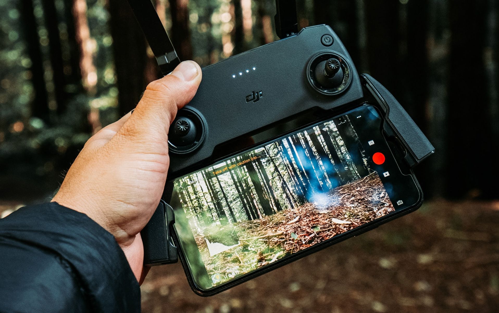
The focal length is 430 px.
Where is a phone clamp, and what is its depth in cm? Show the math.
Position in the image: (160, 239)
Edge pixels: (157, 264), (162, 200)
Apparent size = sqrt((162 - 157)**2 + (264 - 200)**2) = 64 px
Physical size ~ 3.8 cm
Distance = focal length * physical size / apparent size = 430 * 3.8 / 64 = 25.5 cm
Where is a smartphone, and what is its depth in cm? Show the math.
Position in the image: (289, 199)
Edge pixels: (179, 245), (400, 153)
Apparent size = sqrt((400 - 179)**2 + (245 - 153)**2) = 239 px
Physical size ~ 14.5 cm
Distance = focal length * physical size / apparent size = 430 * 14.5 / 239 = 26.1 cm
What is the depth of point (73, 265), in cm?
20.0
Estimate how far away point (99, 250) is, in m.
0.208
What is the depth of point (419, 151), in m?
0.250
